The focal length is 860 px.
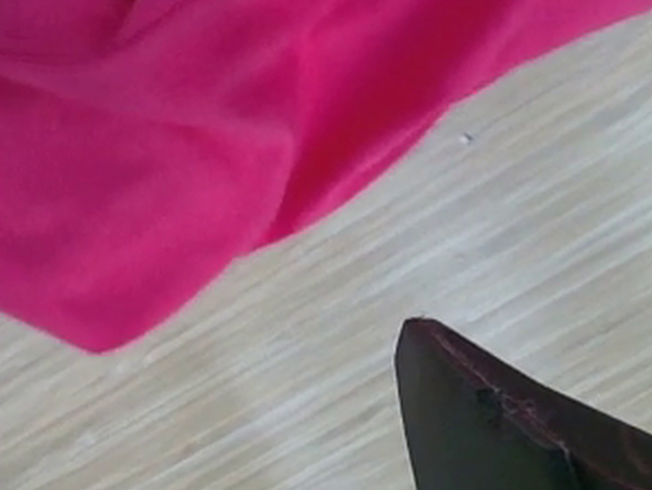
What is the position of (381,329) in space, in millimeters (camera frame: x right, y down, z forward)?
(18, 28, 293)

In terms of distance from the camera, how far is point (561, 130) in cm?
26.7

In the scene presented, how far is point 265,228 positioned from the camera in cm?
22.4

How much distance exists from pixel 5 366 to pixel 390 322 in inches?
4.96

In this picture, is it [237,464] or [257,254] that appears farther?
[237,464]

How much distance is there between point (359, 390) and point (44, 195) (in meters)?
0.144

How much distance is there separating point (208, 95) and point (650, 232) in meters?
0.172

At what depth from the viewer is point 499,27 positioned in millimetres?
205

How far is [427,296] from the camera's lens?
0.290 meters

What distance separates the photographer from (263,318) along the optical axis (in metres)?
0.277

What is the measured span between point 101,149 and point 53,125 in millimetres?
13

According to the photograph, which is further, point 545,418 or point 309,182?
point 309,182

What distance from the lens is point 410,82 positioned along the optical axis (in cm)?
21.1

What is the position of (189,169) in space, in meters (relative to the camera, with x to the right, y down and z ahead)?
(-0.033, -0.018, 0.206)

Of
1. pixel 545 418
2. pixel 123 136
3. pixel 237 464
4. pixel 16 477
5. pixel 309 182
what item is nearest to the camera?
pixel 545 418

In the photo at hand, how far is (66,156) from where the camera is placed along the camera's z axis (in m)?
0.201

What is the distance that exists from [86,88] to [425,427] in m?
0.110

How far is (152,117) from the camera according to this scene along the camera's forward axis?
0.651 ft

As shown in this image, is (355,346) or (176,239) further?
(355,346)

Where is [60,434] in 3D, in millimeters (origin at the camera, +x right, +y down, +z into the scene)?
(-90, 64, 282)

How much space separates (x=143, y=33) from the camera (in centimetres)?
18.8

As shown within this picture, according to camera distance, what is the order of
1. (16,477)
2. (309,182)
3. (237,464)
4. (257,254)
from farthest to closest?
(237,464) → (16,477) → (257,254) → (309,182)

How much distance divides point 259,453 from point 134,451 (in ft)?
0.149
